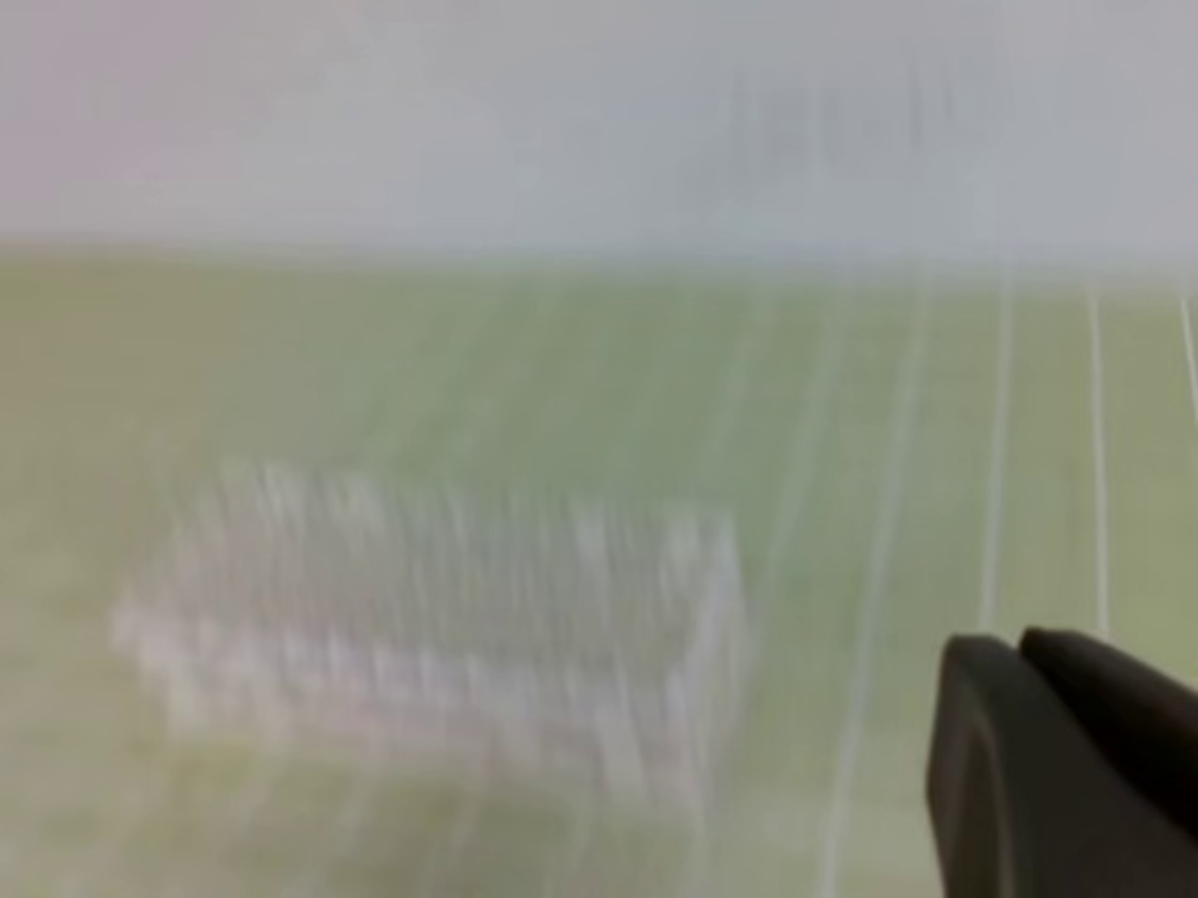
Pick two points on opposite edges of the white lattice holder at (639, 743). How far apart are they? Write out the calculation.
Real size ≈ 23.0 cm
Opposite edges: (194, 733), (742, 663)
Apparent size = sqrt((742 - 194)^2 + (733 - 663)^2) = 552 px
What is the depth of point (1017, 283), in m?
0.658
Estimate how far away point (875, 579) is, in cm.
50.4
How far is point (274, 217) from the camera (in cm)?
80.4
